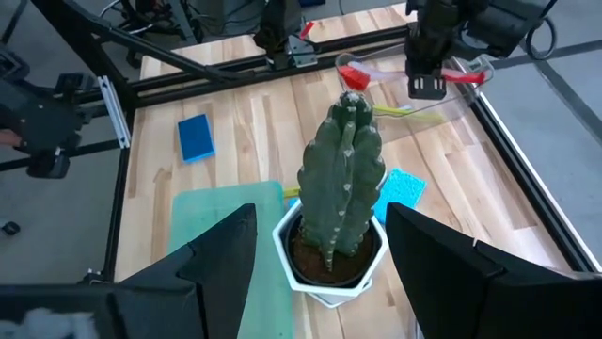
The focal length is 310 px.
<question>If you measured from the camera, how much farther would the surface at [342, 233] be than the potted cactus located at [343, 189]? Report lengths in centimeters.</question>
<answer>approximately 6.2 cm</answer>
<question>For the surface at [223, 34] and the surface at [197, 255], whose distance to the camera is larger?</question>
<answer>the surface at [223, 34]</answer>
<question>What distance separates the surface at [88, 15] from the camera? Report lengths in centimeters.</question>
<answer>approximately 53.5 cm</answer>
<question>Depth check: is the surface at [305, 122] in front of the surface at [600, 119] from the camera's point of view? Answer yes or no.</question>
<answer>yes</answer>
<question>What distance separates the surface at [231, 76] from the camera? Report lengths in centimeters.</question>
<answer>approximately 70.2 cm</answer>
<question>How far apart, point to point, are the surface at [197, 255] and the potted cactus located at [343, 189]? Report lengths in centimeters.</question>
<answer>approximately 16.4 cm</answer>
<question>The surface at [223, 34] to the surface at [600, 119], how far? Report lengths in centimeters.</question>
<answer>approximately 202.8 cm</answer>
